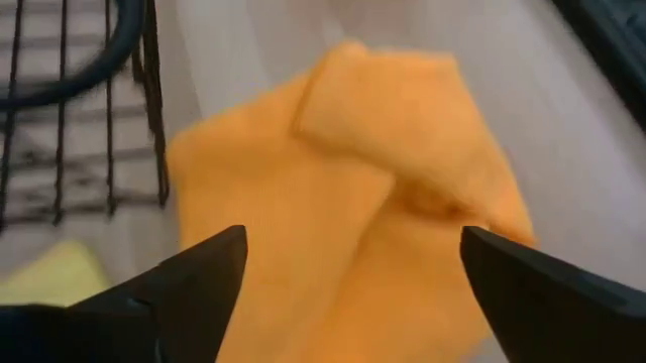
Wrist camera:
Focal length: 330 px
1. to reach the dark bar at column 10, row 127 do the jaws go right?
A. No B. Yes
A.
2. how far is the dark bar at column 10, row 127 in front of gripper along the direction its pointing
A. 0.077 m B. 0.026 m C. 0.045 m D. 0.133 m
A.
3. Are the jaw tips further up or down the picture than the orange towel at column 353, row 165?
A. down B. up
A.
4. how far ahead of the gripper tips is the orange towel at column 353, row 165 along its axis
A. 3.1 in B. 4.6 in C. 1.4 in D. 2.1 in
A.
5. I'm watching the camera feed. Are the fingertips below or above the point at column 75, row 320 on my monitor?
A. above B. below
A.
